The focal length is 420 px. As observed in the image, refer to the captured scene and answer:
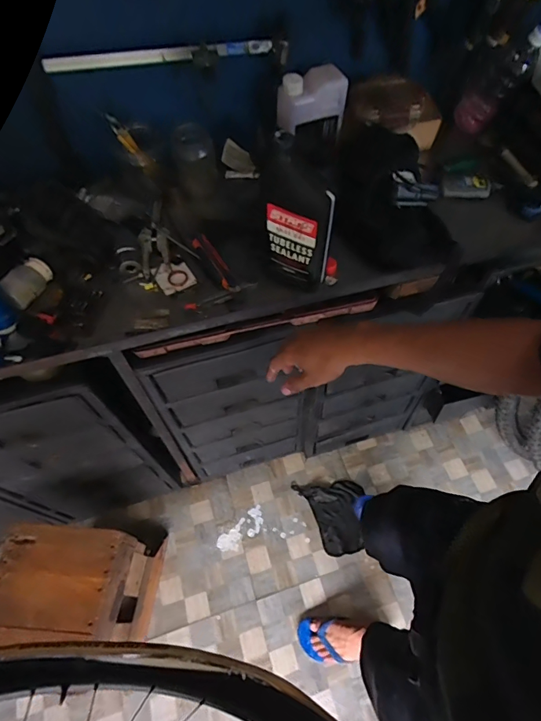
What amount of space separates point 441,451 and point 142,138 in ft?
4.26

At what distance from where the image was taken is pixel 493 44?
2.839 ft

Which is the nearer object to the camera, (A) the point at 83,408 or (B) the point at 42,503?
(A) the point at 83,408

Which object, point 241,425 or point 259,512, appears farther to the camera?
point 259,512

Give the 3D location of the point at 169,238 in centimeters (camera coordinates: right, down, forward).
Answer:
(-18.5, -22.7, 79.9)

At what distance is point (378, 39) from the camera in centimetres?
81.8

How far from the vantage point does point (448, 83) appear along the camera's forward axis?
900 mm

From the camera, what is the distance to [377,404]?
1.24 metres

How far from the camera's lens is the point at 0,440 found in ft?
2.83

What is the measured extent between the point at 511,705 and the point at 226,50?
0.93 m

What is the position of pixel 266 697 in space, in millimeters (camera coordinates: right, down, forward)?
(-3, 420, 520)

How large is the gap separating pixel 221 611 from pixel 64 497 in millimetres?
556

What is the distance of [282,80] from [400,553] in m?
0.86

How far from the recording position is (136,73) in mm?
740

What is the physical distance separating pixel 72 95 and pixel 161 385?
52.7 centimetres

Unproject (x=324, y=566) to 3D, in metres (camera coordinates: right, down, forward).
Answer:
(0.170, 0.633, 1.273)

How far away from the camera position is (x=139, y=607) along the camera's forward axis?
3.774ft

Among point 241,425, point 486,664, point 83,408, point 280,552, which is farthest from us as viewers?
point 280,552

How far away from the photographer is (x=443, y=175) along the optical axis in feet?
2.78

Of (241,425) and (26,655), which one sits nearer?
(26,655)

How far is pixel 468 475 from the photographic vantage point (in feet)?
4.61

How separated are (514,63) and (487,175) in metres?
0.23

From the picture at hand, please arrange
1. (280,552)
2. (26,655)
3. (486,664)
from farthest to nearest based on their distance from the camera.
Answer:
(280,552)
(26,655)
(486,664)
